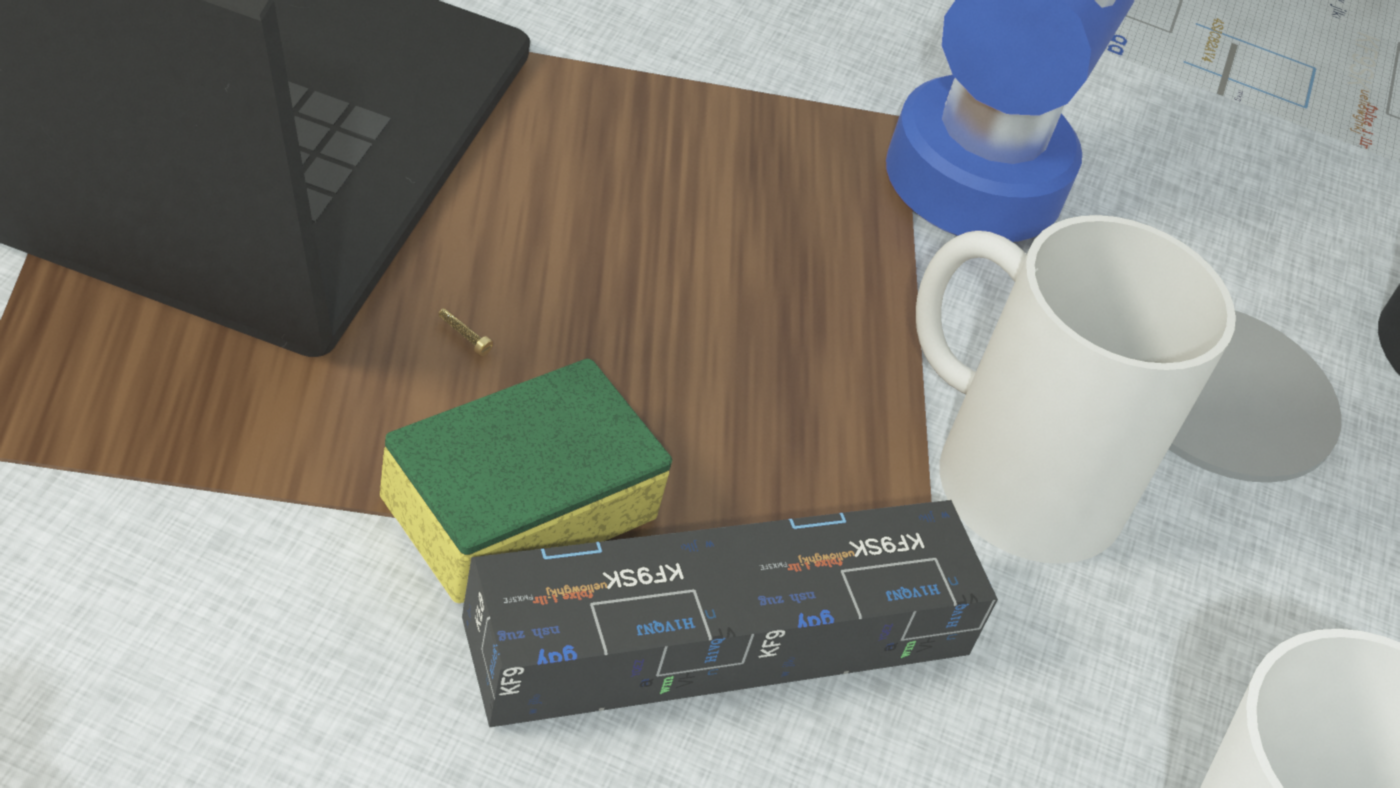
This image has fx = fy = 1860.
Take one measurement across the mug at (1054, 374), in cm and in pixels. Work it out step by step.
Real size ≈ 11.3 cm
Edge pixels: (917, 296), (1171, 441)
Apparent size = sqrt((1171 - 917)^2 + (441 - 296)^2) = 292 px
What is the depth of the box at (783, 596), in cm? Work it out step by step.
Real size ≈ 18.1 cm
Edge pixels: (468, 644), (982, 566)
Apparent size = sqrt((982 - 468)^2 + (644 - 566)^2) = 520 px
Depth = focal length * real size / apparent size = 1860 * 18.1 / 520 = 64.7 cm
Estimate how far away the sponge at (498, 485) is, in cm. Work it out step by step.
Real size ≈ 9.3 cm
Edge pixels: (402, 527), (643, 422)
Apparent size = sqrt((643 - 402)^2 + (527 - 422)^2) = 263 px
Depth = focal length * real size / apparent size = 1860 * 9.3 / 263 = 65.8 cm
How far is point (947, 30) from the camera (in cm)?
77.0
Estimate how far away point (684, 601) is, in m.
0.621
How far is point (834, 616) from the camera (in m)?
0.628
